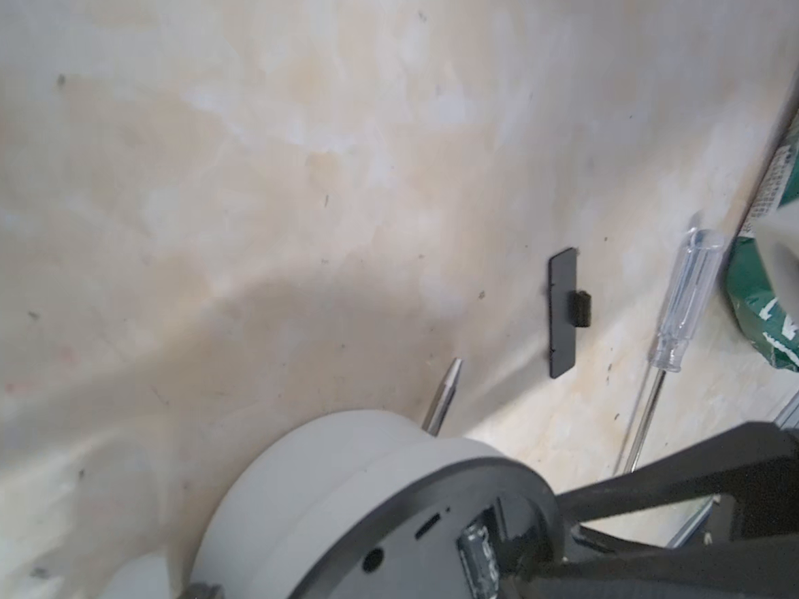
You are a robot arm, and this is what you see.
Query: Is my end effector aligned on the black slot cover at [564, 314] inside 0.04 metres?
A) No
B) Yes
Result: A
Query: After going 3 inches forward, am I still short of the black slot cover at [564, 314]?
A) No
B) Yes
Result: B
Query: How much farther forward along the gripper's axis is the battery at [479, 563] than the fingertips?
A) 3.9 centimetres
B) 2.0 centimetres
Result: B
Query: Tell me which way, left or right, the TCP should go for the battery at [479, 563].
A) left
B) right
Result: B
